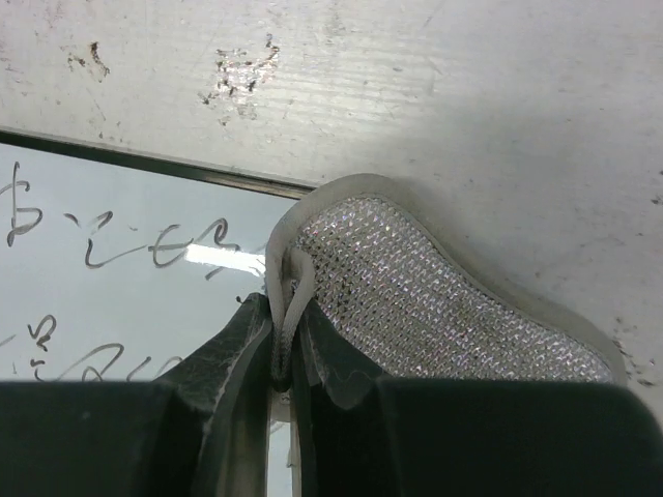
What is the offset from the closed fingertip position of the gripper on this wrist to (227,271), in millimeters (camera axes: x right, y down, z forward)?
(-29, -8, 48)

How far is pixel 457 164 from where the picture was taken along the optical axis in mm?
169

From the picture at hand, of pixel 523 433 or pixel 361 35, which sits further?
pixel 361 35

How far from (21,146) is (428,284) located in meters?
0.196

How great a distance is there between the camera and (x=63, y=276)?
8.34 inches

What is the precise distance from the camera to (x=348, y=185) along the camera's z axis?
163 millimetres

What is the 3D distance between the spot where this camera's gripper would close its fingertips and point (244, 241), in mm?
52

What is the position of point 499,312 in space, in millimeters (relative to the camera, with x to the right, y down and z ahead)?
(59, 22, 164)

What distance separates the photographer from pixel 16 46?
0.622 feet

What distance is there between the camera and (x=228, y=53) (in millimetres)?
174

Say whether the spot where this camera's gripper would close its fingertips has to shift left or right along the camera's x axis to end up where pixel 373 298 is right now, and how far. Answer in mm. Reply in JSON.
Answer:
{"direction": "right", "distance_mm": 31}

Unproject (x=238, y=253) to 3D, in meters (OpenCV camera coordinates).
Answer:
(-0.041, 0.002, 0.194)

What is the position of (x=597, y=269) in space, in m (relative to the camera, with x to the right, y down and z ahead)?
(0.095, 0.008, 0.170)

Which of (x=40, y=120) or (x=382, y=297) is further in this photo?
(x=40, y=120)

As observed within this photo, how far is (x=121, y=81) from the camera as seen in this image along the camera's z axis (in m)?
0.185

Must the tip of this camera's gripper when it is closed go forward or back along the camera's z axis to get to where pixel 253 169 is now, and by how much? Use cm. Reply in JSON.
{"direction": "forward", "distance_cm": 3.5}

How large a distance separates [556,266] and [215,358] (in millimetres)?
135

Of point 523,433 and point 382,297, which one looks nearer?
point 523,433

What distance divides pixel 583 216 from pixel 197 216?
150 mm

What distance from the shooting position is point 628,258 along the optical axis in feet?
0.547

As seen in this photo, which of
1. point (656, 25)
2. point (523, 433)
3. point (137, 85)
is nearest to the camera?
point (523, 433)

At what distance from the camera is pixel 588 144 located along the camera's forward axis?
16.0cm

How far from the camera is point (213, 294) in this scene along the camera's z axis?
20.0 centimetres

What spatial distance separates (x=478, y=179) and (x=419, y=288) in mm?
47

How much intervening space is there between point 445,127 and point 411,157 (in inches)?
0.62

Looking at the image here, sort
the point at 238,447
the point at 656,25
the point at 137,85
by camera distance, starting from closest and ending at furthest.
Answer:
the point at 238,447 < the point at 656,25 < the point at 137,85

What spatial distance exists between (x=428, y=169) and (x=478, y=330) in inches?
2.40
